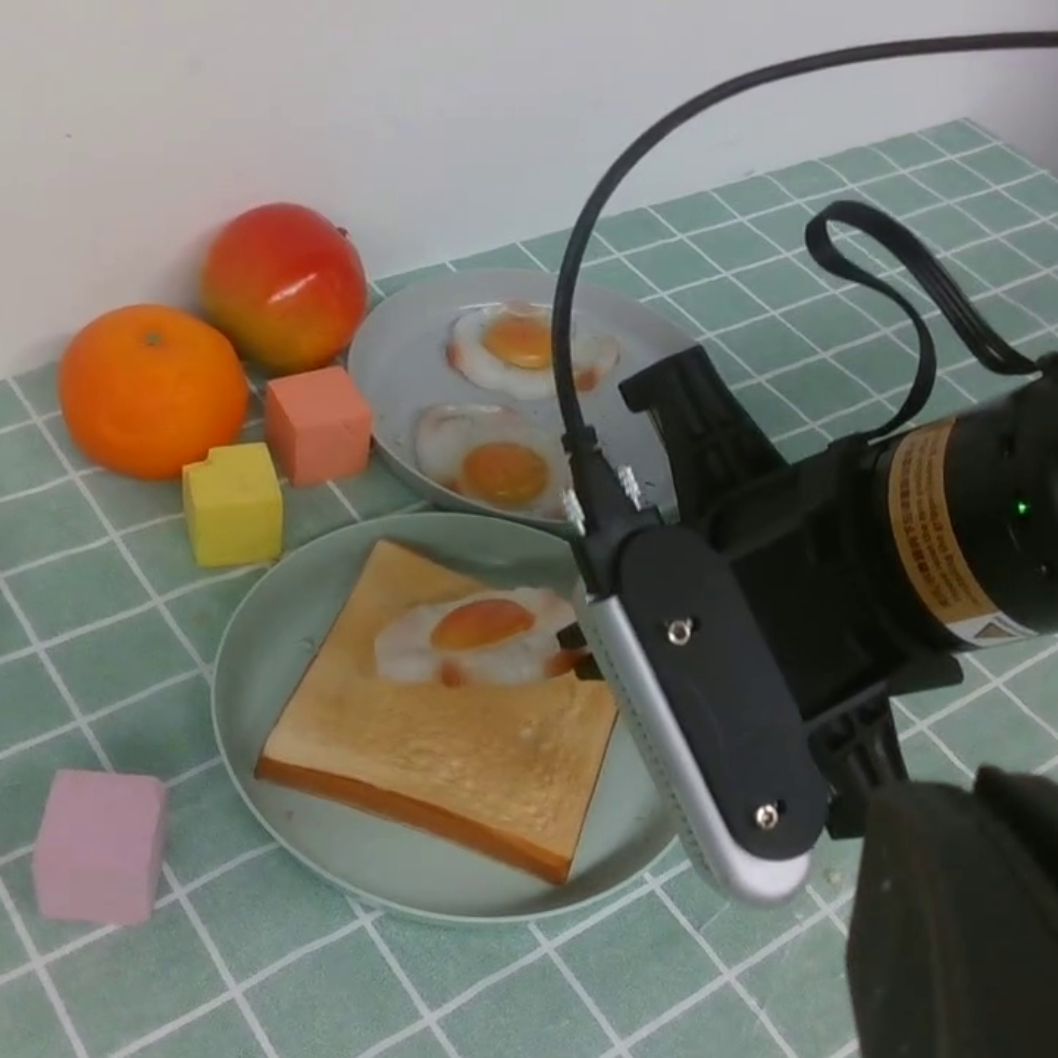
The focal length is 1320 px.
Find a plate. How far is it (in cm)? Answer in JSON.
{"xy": [403, 869], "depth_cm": 45.6}
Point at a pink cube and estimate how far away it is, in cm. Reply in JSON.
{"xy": [102, 825], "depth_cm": 41.7}
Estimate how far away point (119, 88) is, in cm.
54.0
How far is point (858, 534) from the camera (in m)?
0.317
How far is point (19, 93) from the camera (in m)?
0.519
